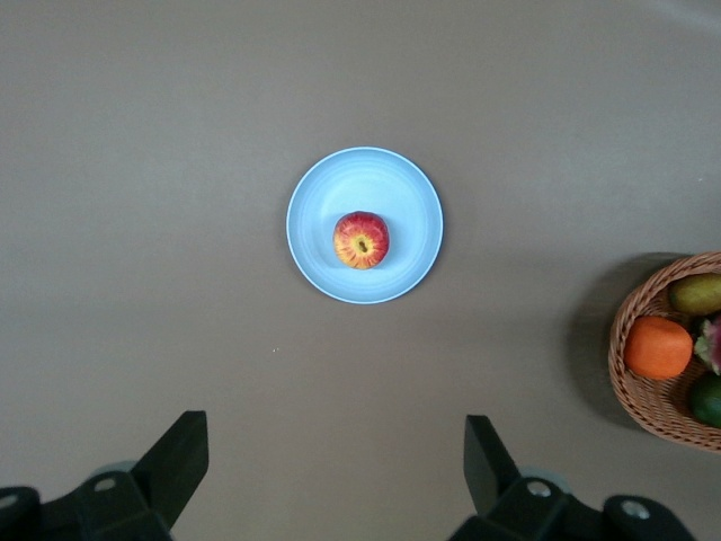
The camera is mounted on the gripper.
Is the spot at (355, 363) out past 30 centimeters from the camera? Yes or no? Yes
Which of these is closer to the viewer: the spot at (178, 486) or the spot at (220, 449)? In the comparison between the spot at (178, 486) and the spot at (220, 449), the closer to the camera is the spot at (178, 486).
What depth does the camera see the spot at (257, 113) at? Seen from the camera, the spot at (257, 113) lies at a depth of 56.3 centimeters.
